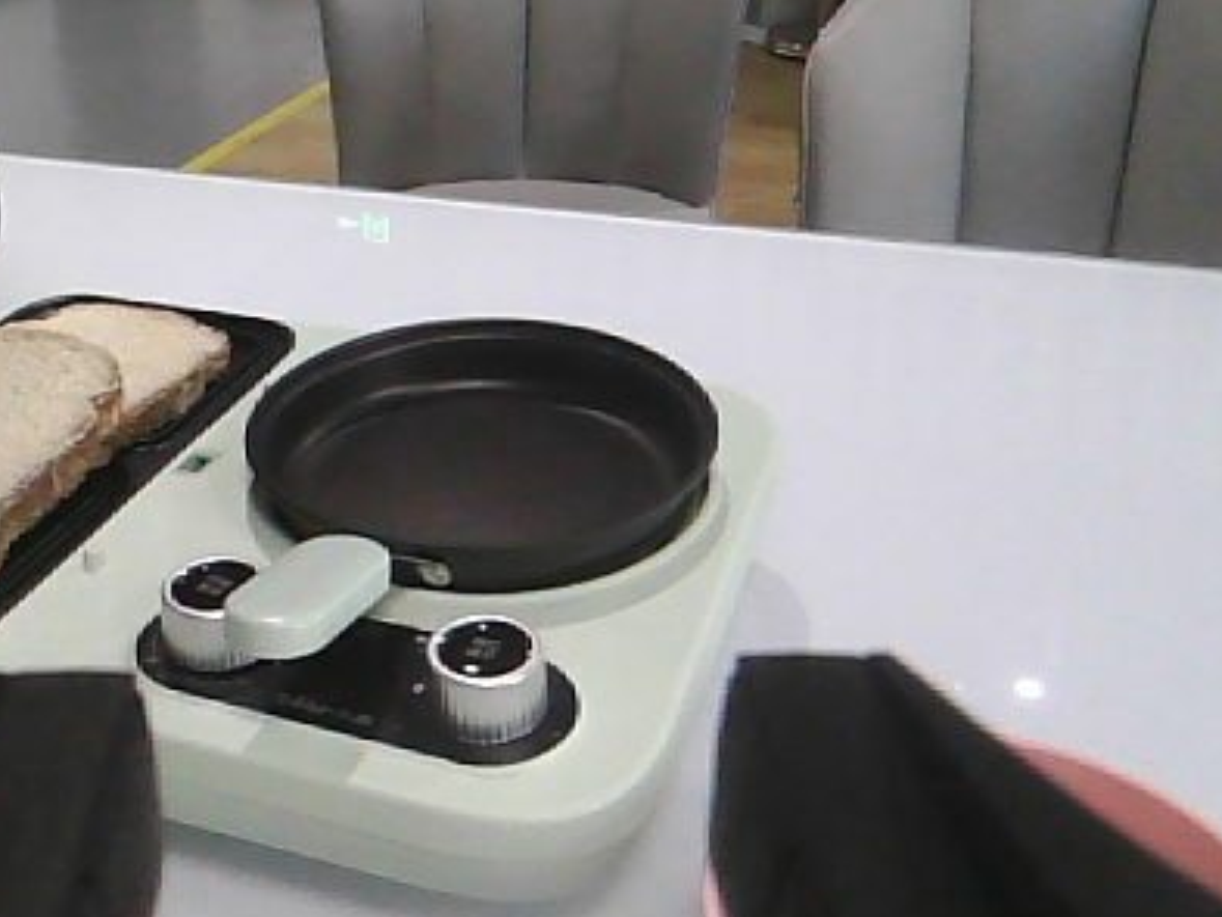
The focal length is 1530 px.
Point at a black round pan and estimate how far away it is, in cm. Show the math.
Position in the image: (508, 452)
Edge pixels: (250, 456), (710, 456)
Apparent span = 710 - 250 = 460 px
Real span ~ 15.5 cm
Depth = focal length * real span / apparent span = 1530 * 15.5 / 460 = 51.6 cm
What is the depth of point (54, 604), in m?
0.478
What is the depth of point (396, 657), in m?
0.444
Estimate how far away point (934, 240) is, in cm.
125.9
